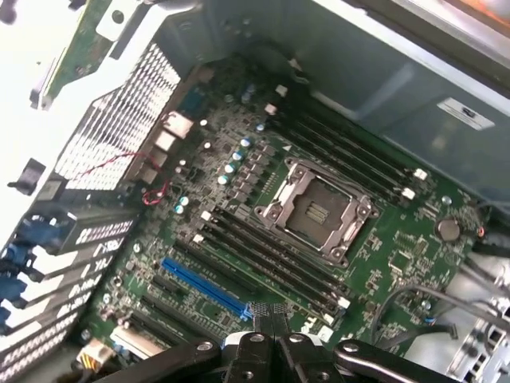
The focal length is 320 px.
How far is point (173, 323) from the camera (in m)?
0.304
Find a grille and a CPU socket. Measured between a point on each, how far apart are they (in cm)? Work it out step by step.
Grille: at (114, 128), depth ≈ 21.8 cm
CPU socket: at (317, 211), depth ≈ 30.0 cm
Difference in the image plane ≈ 17.0 cm
Depth difference = 30.0 − 21.8 = 8.2 cm
Distance = √(difference in the image plane² + depth difference²) = √(17.0² + 8.2²) = 18.9 cm
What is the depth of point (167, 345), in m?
0.304
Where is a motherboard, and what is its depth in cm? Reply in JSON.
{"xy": [289, 207], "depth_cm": 29.4}
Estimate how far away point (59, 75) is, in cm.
25.3
